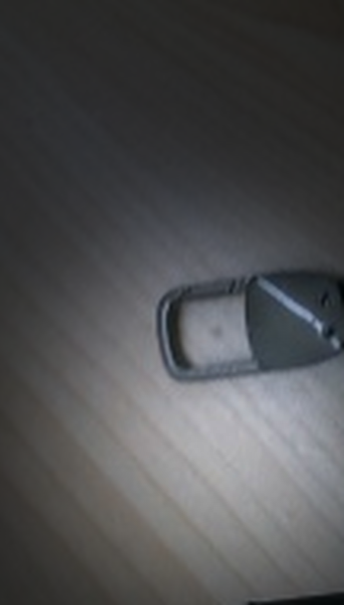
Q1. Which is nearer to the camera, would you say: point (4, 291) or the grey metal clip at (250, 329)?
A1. The grey metal clip at (250, 329) is the nearer one.

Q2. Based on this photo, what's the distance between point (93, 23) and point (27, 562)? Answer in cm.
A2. Straight line: 13.2 cm.

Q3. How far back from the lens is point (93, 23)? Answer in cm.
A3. Around 16.9 cm.

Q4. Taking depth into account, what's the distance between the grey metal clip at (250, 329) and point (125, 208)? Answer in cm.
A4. About 4.4 cm, straight-line.

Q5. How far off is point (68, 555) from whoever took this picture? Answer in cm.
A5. Looks like 16.9 cm.

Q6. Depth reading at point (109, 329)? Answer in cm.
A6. The depth is 16.6 cm.

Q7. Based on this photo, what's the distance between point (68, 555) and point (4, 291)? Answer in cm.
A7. About 6.8 cm, straight-line.

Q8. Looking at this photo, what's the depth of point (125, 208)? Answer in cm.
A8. The camera is 16.5 cm from point (125, 208).

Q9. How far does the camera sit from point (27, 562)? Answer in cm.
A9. 17.3 cm or so.

